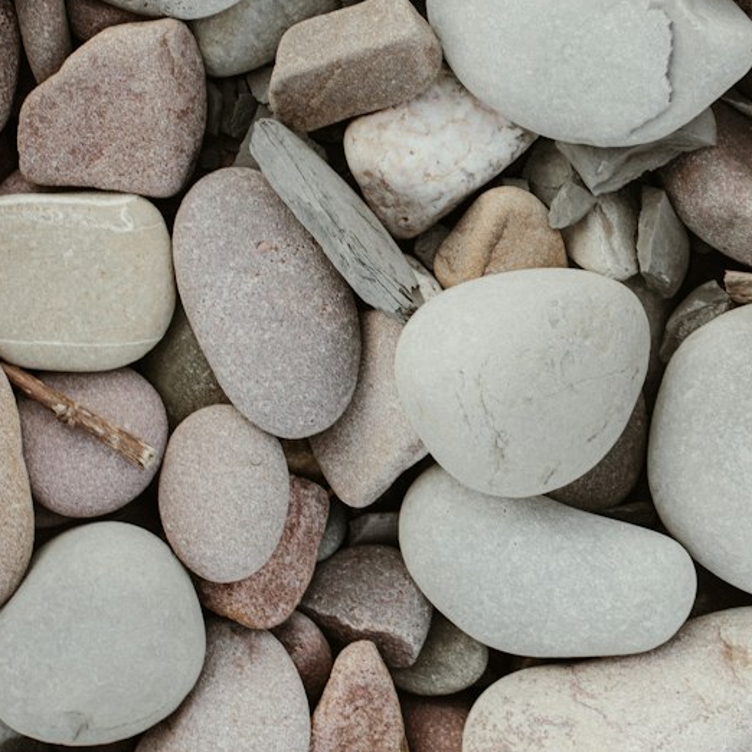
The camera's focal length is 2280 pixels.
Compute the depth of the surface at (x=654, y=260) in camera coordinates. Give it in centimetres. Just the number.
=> 58.8
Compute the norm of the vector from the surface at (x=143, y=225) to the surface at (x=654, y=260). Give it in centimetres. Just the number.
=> 12.9
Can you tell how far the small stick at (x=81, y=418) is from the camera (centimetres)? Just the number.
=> 55.8
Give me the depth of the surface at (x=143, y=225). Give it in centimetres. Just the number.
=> 56.1
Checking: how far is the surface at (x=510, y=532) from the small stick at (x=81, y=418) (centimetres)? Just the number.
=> 10.9
